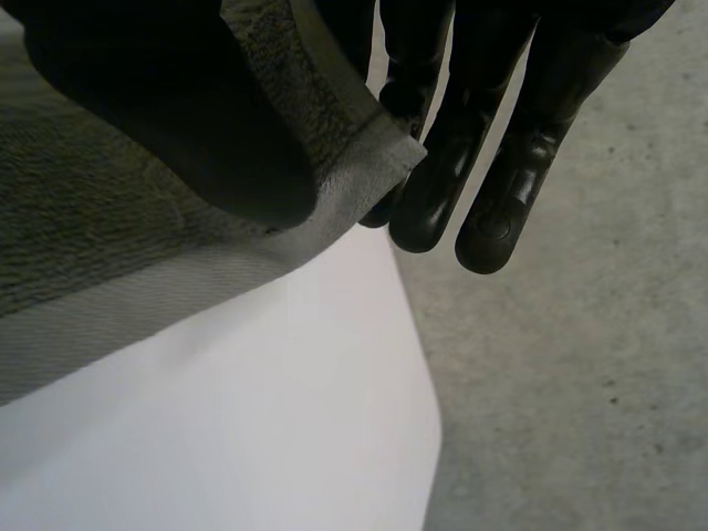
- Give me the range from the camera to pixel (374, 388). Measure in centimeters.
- 39.5 centimeters
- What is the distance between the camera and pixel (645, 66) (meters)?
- 0.430 meters
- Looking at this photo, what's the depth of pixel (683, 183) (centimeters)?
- 44.3 centimeters
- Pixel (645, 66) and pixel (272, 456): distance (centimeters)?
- 49.1 centimeters
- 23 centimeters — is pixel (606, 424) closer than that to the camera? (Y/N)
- N
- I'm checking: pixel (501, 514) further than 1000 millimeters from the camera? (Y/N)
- N
